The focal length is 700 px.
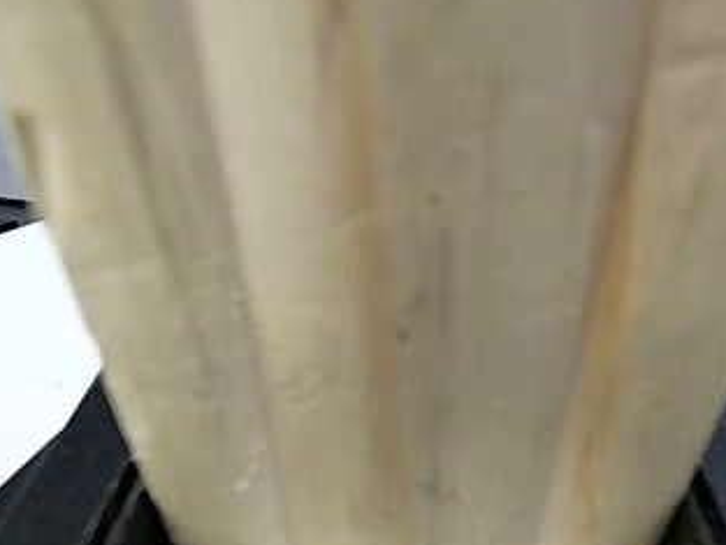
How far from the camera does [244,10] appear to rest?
0.04 metres

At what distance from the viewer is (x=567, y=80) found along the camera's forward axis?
41mm

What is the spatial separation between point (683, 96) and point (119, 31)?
34mm

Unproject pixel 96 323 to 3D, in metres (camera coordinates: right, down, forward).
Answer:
(-0.019, 0.004, 0.054)

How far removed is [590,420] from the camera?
2.12 inches

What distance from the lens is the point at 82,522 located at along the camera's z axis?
0.06 meters

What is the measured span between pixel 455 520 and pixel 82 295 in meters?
0.03

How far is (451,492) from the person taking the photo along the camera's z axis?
5.7 cm

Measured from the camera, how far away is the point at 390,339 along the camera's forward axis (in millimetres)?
51

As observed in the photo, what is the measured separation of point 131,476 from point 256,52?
3.9 cm

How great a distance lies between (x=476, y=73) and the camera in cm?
4.1

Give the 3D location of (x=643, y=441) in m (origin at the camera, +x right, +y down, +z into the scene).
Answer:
(0.023, 0.014, 0.055)

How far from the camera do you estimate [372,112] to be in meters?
0.04

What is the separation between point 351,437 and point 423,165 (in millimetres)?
23

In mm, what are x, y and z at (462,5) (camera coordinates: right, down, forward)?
(6, -15, 39)

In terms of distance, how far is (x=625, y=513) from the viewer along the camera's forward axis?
59 millimetres

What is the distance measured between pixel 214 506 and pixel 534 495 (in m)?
0.03

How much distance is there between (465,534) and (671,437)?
0.063 feet
